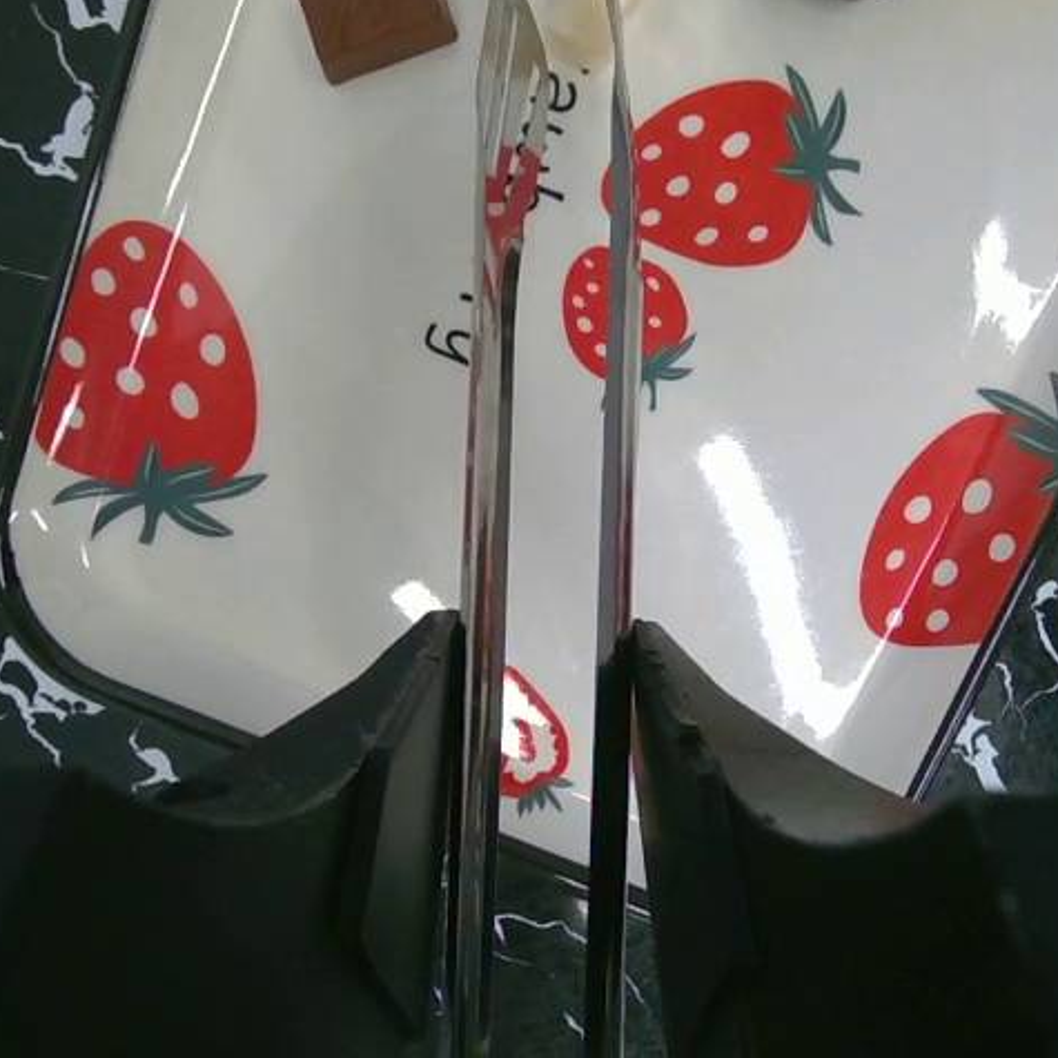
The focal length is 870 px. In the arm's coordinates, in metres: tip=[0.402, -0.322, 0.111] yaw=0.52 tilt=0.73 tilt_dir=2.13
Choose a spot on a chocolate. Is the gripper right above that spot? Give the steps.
Chocolate: at (364, 32)
Spot straight below the gripper: (562, 555)
Gap right in the image ≈ -0.051 m
Gap up in the image ≈ 0.132 m
Image right, in the arm's axes = (cos(yaw), sin(yaw)) = (cos(0.52), sin(0.52)) = (0.868, 0.497)
Image up, in the arm's axes = (-sin(yaw), cos(yaw)) = (-0.497, 0.868)
Move = gap right * image right + gap up * image up = -0.051 * (0.868, 0.497) + 0.132 * (-0.497, 0.868) = (-0.110, 0.089) m
Goal = tip + move = (0.402, -0.322) + (-0.110, 0.089) = (0.292, -0.233) m
Distance to move = sqrt((-0.110)^2 + 0.089^2) = 0.141 m
Lined up (within 0.02 m)? 0.141 >= 0.02, so no
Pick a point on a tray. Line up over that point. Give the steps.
Tray: at (918, 201)
Spot straight below the gripper: (562, 555)
Gap right in the image ≈ 0.090 m
Gap up in the image ≈ 0.095 m
Image right, in the arm's axes = (cos(yaw), sin(yaw)) = (cos(0.52), sin(0.52)) = (0.868, 0.497)
Image up, in the arm's axes = (-sin(yaw), cos(yaw)) = (-0.497, 0.868)
Move = gap right * image right + gap up * image up = 0.090 * (0.868, 0.497) + 0.095 * (-0.497, 0.868) = (0.031, 0.127) m
Goal = tip + move = (0.402, -0.322) + (0.031, 0.127) = (0.433, -0.195) m
Distance to move = sqrt(0.031^2 + 0.127^2) = 0.131 m
Already lined up (within 0.02 m)? 0.131 >= 0.02, so no
